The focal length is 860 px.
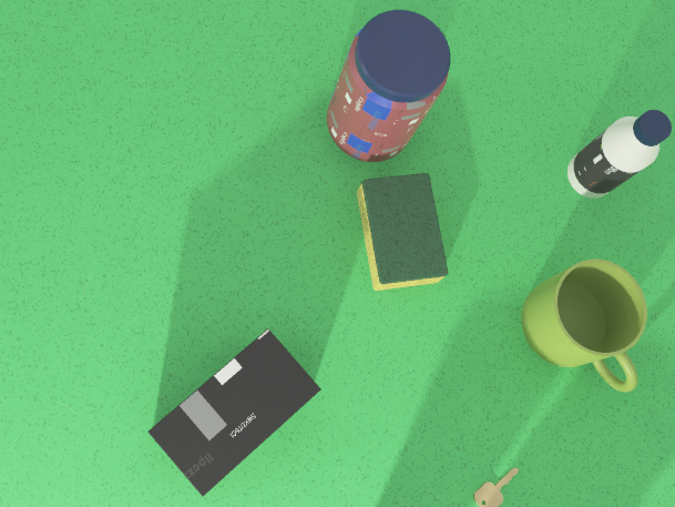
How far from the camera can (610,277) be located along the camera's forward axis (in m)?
0.803

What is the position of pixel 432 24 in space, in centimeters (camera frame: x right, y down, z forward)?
(8.1, -19.3, 72.9)

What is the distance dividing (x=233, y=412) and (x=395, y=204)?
0.819 ft

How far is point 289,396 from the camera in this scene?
0.704 meters

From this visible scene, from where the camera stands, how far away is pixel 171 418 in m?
0.684

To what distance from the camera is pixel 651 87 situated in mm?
928

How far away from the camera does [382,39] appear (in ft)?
2.354

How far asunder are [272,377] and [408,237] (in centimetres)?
19.3

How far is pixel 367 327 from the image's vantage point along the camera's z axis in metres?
0.809

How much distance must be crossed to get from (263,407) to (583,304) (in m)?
0.345

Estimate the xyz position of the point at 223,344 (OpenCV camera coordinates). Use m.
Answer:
(-0.104, 0.083, 0.783)

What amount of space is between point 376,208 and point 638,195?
0.951 ft

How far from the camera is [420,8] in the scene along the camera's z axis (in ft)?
2.970

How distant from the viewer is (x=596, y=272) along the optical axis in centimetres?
80.6

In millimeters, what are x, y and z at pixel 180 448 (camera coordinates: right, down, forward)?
(-124, 154, 679)

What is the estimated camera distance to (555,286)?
768 millimetres

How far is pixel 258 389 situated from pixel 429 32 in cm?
33.0
